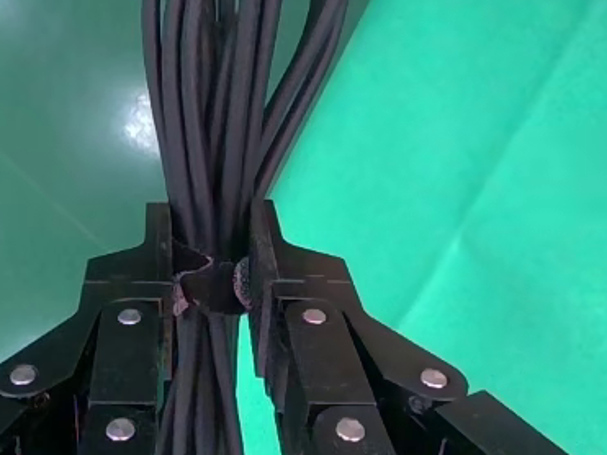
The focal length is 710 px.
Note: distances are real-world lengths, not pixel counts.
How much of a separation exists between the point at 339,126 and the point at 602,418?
8.62 inches

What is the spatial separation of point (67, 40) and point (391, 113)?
0.275 metres

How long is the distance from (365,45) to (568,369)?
0.218m

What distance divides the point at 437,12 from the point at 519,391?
222 mm

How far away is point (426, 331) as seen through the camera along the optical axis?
45.3 cm

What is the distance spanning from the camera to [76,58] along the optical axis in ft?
1.798

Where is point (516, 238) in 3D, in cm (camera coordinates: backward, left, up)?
(-42.5, -11.6, -0.6)

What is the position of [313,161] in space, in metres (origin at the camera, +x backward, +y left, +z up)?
(-0.471, -0.005, 0.043)

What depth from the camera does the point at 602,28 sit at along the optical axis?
39.7 centimetres

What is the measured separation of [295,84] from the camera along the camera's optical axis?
164mm

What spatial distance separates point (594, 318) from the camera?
41.2 centimetres

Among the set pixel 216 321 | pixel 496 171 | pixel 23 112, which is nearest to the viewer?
pixel 216 321

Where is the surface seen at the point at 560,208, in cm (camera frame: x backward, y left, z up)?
(-41.4, -13.5, 1.0)

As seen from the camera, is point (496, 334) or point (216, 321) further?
point (496, 334)

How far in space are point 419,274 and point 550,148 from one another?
10.2 centimetres

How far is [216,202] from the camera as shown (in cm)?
16.2

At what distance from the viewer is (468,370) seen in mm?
444

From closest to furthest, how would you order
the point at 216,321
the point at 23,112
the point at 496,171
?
the point at 216,321 < the point at 496,171 < the point at 23,112

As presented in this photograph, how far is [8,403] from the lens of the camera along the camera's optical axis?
98 mm

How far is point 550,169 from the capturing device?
0.414m

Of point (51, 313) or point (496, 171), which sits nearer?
point (496, 171)

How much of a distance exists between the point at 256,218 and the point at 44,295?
18.92 inches
